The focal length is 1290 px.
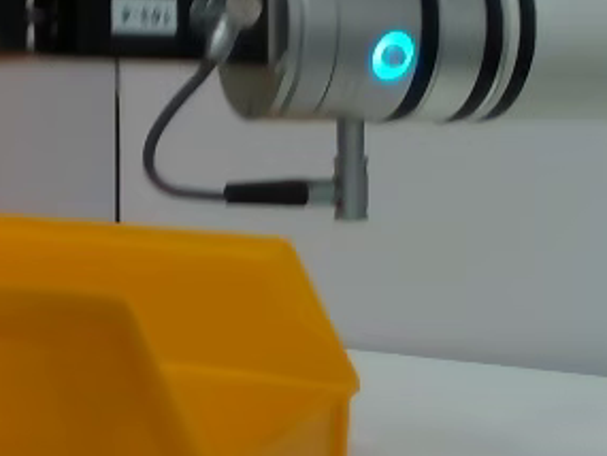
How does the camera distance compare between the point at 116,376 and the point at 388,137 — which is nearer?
the point at 116,376

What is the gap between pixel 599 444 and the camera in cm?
66.2

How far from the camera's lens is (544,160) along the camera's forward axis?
2.607 ft

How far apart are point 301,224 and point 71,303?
423 millimetres

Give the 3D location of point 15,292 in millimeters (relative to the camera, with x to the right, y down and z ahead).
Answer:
(-95, 22, 441)

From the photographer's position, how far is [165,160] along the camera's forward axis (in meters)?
0.87

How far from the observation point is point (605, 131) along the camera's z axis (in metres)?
0.78

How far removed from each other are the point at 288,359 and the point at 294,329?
0.044 feet

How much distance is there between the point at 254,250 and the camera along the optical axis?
546 millimetres

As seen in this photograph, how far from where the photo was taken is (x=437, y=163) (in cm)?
81.5

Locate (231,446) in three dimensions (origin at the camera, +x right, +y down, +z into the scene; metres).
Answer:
(-0.030, 0.092, 0.549)

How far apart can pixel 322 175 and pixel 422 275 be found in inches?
3.61

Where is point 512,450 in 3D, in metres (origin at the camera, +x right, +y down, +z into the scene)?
(0.105, 0.112, 0.649)

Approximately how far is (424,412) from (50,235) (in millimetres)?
239

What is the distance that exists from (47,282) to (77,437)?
0.15m

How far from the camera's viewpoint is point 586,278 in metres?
0.80

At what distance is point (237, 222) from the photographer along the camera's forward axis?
86.2 cm

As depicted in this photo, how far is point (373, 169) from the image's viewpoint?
2.718ft

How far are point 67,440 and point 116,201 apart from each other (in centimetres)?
44.3
